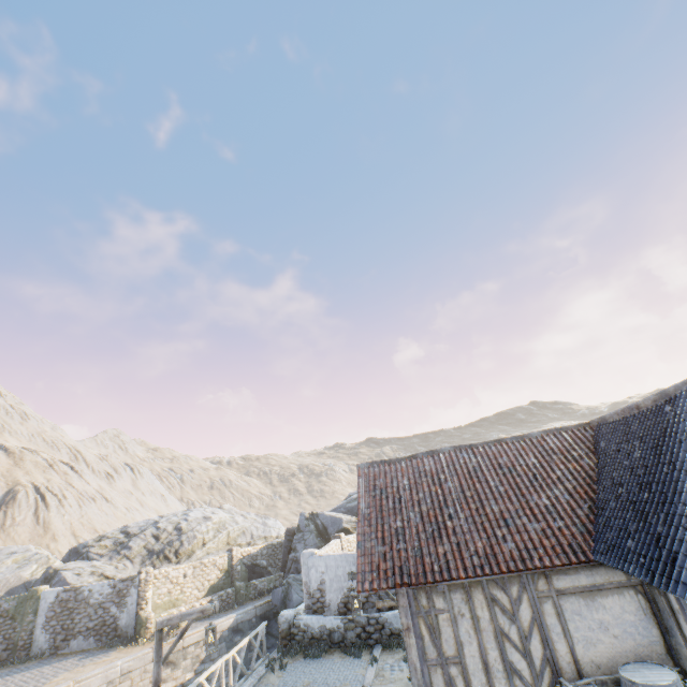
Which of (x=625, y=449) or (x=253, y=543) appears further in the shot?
(x=253, y=543)

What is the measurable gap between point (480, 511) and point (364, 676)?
6.52m

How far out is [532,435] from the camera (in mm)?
11320

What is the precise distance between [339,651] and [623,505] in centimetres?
1138

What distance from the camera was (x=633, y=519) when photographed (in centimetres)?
681

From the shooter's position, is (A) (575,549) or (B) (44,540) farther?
(B) (44,540)

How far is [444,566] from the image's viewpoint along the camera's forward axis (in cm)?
821

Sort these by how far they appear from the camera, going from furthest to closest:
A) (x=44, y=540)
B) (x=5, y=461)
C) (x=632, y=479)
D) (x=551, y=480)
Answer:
(x=5, y=461) → (x=44, y=540) → (x=551, y=480) → (x=632, y=479)

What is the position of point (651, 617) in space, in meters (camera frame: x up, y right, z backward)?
(-5.65, 6.34, -7.08)

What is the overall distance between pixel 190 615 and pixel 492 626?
292 inches

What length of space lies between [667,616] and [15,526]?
61.4m

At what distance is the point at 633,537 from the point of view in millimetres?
6574

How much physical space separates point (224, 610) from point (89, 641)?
22.6 feet

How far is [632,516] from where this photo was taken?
6848mm

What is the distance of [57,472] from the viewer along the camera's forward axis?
57438 millimetres

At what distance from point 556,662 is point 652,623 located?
6.93 ft

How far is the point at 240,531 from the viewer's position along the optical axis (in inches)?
1268

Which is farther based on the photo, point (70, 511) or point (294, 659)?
point (70, 511)

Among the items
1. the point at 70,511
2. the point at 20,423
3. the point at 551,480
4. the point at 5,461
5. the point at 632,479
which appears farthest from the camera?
the point at 20,423

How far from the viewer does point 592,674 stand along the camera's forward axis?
274 inches

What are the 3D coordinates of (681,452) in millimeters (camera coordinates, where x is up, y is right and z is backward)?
(-2000, 6196, -6305)

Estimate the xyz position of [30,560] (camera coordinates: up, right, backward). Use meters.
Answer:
(-15.56, -22.40, -24.59)

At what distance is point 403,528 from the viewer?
31.1ft
